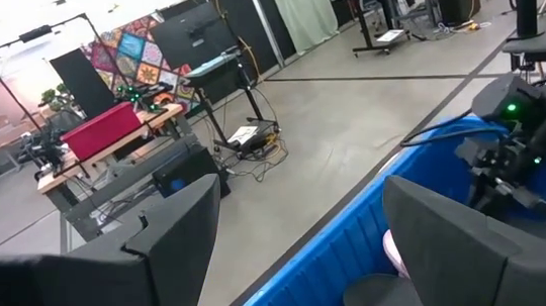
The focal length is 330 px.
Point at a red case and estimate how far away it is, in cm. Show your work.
Location: (100, 132)
Edge pixels: (95, 118), (109, 145)
Size in the image = √((109 − 95)² + (145 − 118)²) = 30 px
Actual size ≈ 23.0 cm
Depth = focal length × actual size ÷ size in the image = 330 × 23.0 ÷ 30 = 253.0 cm
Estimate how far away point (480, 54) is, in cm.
309.1
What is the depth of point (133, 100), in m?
3.026
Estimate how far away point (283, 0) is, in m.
5.412
